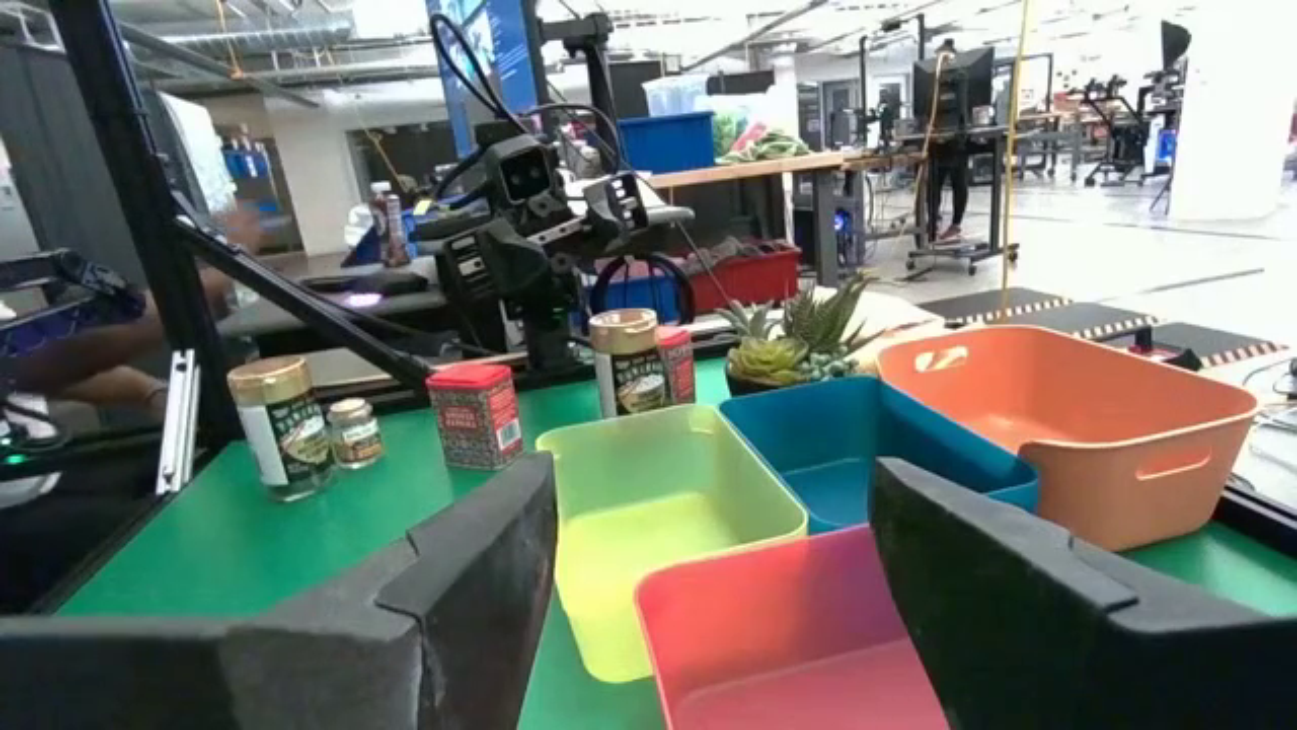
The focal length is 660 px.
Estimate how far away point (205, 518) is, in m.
0.565
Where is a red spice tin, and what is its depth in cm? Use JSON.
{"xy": [471, 388], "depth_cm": 56.6}
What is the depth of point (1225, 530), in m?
0.378
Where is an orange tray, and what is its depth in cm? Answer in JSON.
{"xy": [1064, 382], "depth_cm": 48.9}
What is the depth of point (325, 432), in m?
0.593
